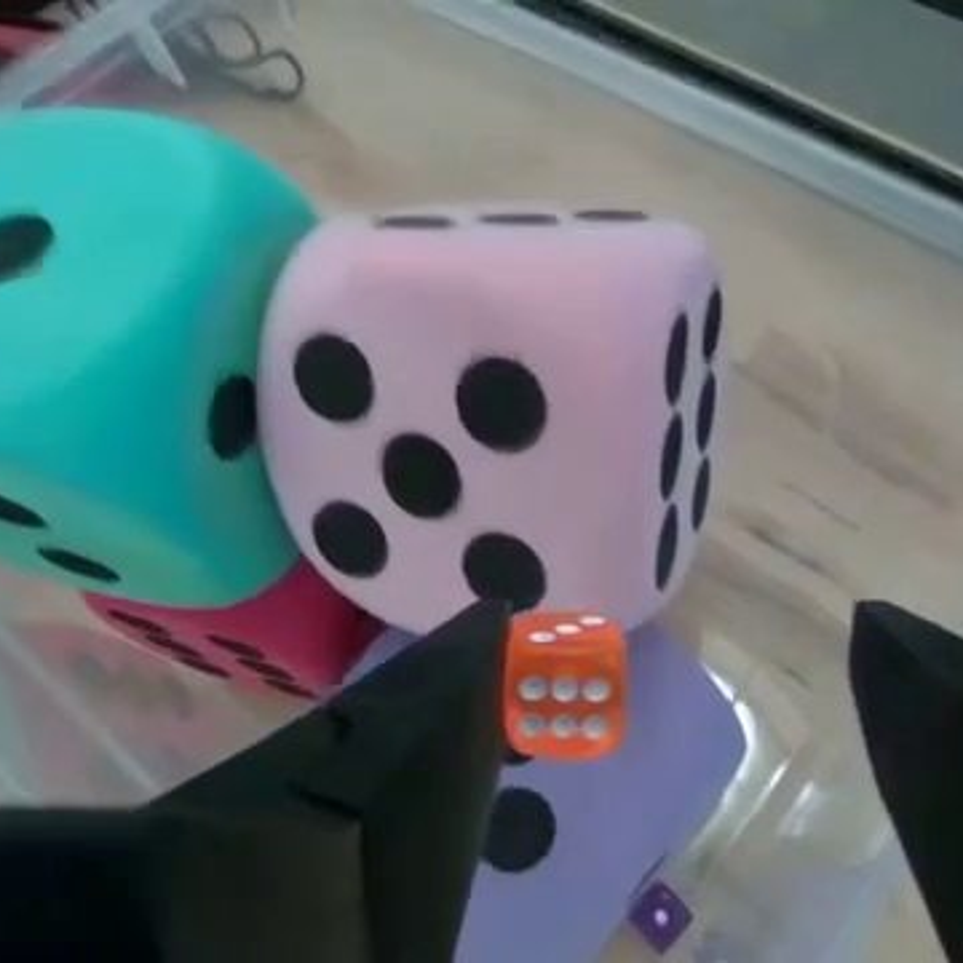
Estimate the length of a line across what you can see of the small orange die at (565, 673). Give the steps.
Physical span ≈ 1.8 cm
Opposite edges: (562, 758), (568, 613)
Span in the image = √((568 − 562)² + (758 − 613)²) = 145 px
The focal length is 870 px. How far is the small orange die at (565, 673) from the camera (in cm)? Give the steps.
Distance = focal length × physical span ÷ span in the image = 870 × 1.8 ÷ 145 = 10.8 cm
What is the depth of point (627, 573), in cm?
16.4
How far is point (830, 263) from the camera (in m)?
0.353
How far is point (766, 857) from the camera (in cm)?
25.2
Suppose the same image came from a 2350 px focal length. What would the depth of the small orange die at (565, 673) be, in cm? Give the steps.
Distance = focal length × physical span ÷ span in the image = 2350 × 1.8 ÷ 145 = 29.2 cm
